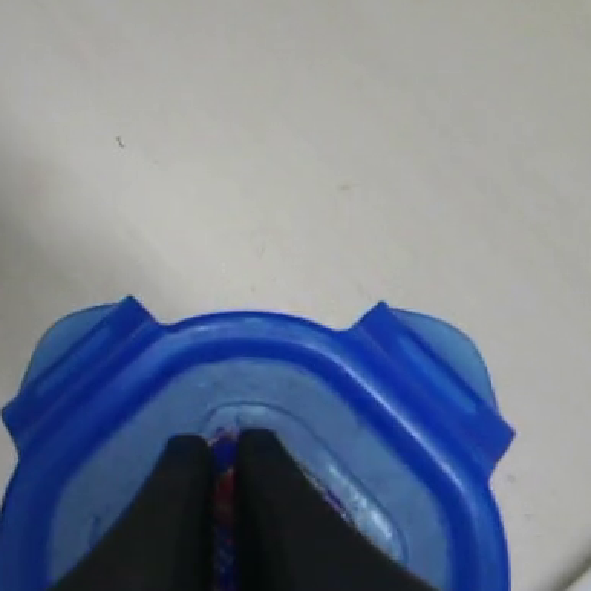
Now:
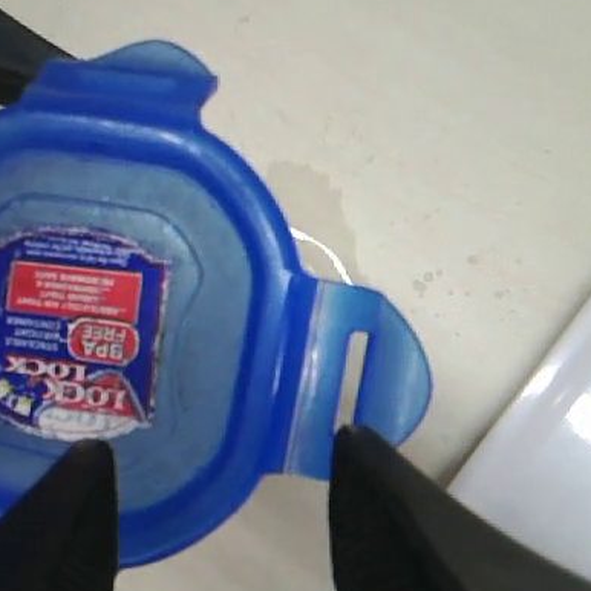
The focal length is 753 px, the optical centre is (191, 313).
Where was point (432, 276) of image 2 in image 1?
hidden
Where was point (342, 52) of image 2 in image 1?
[411, 242]
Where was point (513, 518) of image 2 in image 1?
out of view
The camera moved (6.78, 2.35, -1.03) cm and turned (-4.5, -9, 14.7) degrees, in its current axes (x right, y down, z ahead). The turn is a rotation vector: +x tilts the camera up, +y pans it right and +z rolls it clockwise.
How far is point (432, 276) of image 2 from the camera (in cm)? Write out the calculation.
Match in image 1: hidden, so can't triangulate
Depth ≈ 30.4 cm
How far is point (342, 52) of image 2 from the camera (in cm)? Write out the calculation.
Match in image 1: (411, 242)
Lens distortion: small
Corrected for the turn = (411, 242) rotated by (4.5, 9, -14.7) degrees = (514, 103)
Shift in x = 514 − 342 = 172 px
Pixels from centre = 514 − 191 = 323 px
Depth = (focal length × move right − pixels from centre × move ahead) ÷ shift = (753 × 6.78 − 323 × (-1.03)) ÷ 172 = (5105.34 − (-332.69)) ÷ 172 = 5438.03 ÷ 172 = 31.6 cm
